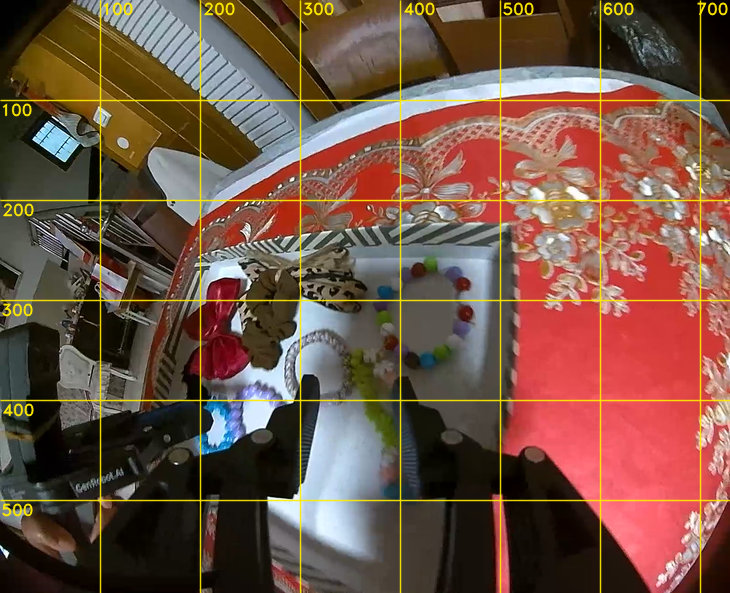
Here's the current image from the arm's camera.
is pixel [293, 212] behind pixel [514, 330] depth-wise Yes
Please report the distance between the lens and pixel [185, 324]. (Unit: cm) 26.7
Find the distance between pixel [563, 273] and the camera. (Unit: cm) 13.4
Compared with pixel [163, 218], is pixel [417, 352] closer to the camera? Yes
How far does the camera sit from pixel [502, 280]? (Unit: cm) 14.9
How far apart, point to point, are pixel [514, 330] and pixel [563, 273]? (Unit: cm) 6.9
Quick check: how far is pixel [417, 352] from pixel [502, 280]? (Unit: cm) 6.8
